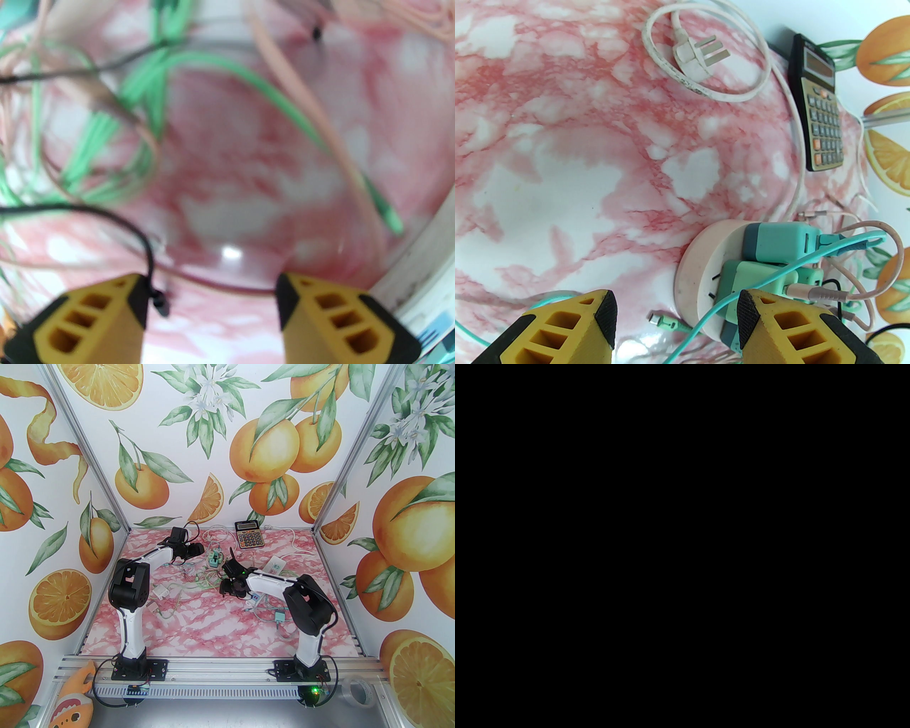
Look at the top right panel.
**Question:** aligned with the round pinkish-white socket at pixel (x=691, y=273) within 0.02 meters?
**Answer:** nope

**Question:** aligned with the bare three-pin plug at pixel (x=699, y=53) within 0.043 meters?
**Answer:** nope

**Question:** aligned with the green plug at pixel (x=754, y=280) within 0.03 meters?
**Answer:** nope

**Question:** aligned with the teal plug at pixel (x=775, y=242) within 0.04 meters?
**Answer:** nope

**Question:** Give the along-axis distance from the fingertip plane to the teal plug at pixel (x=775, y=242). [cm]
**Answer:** about 4.2 centimeters

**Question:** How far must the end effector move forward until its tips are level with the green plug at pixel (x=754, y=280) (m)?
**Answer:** about 0.028 meters

